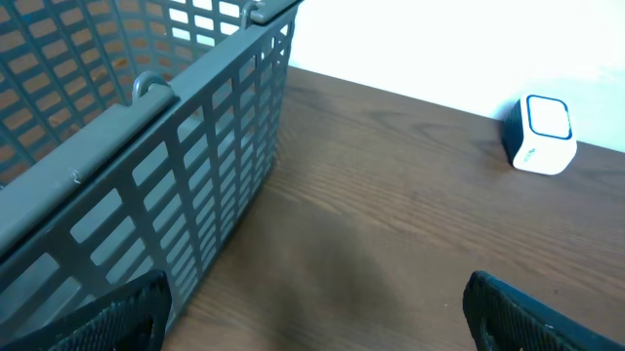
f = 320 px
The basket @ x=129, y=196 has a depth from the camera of 15.3 cm.
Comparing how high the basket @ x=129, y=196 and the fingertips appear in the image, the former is higher.
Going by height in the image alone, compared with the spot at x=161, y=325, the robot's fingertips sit higher.
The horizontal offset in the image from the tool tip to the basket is 8.9 cm to the left.
